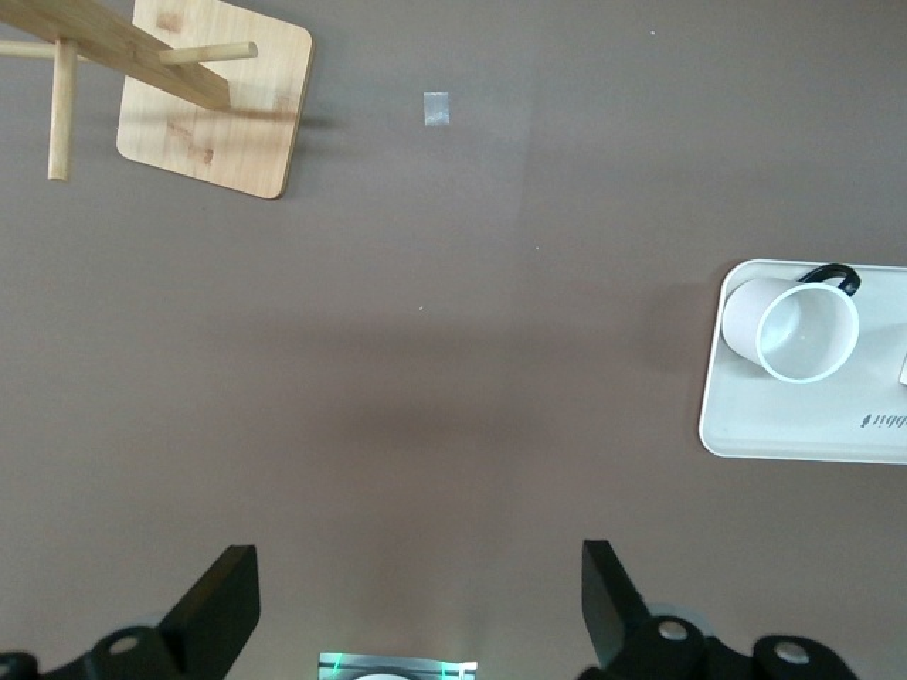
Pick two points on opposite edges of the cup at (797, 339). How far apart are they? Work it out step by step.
Actual size ≈ 9.9 cm
Opposite edges: (785, 280), (806, 383)
Apparent size = √((806 − 785)² + (383 − 280)²) = 105 px
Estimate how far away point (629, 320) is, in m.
0.580
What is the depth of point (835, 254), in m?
0.567
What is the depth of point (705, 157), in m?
0.541
